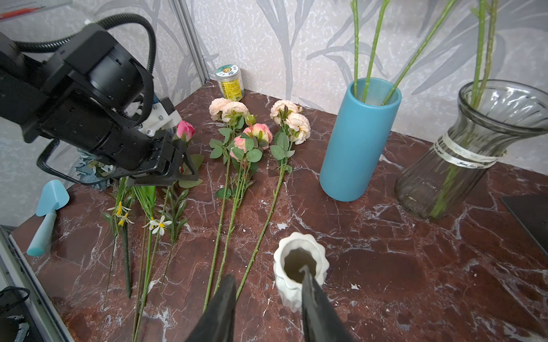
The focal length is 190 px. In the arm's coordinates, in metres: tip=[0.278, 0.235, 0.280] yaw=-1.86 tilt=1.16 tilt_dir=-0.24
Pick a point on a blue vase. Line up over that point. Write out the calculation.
Blue vase: at (364, 121)
Going straight down, the gripper lands at: (287, 324)
Error right in the picture ≈ 0.125 m
Error up in the picture ≈ 0.202 m
Picture right, in the arm's axes = (cos(yaw), sin(yaw)) = (cos(-1.86), sin(-1.86)) = (-0.285, -0.958)
Picture up, in the arm's axes = (-sin(yaw), cos(yaw)) = (0.958, -0.285)
Move = error right * picture right + error up * picture up = 0.125 * (-0.285, -0.958) + 0.202 * (0.958, -0.285) = (0.158, -0.177) m
Goal = tip + move = (0.278, 0.235) + (0.158, -0.177) = (0.436, 0.058) m
Length of the move = sqrt(0.158^2 + (-0.177)^2) = 0.237 m
Lined up before moving (within 0.02 m)? 0.237 >= 0.02, so no
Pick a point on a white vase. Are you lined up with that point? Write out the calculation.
White vase: at (290, 287)
Going straight down, the gripper lands at: (287, 324)
Error right in the picture ≈ 0.009 m
Error up in the picture ≈ 0.015 m
Picture right, in the arm's axes = (cos(yaw), sin(yaw)) = (cos(-1.86), sin(-1.86)) = (-0.285, -0.958)
Picture up, in the arm's axes = (-sin(yaw), cos(yaw)) = (0.958, -0.285)
Move = error right * picture right + error up * picture up = 0.009 * (-0.285, -0.958) + 0.015 * (0.958, -0.285) = (0.012, -0.013) m
Goal = tip + move = (0.278, 0.235) + (0.012, -0.013) = (0.290, 0.222) m
Length of the move = sqrt(0.012^2 + (-0.013)^2) = 0.018 m
Lined up (within 0.02 m)? 0.018 < 0.02, so yes
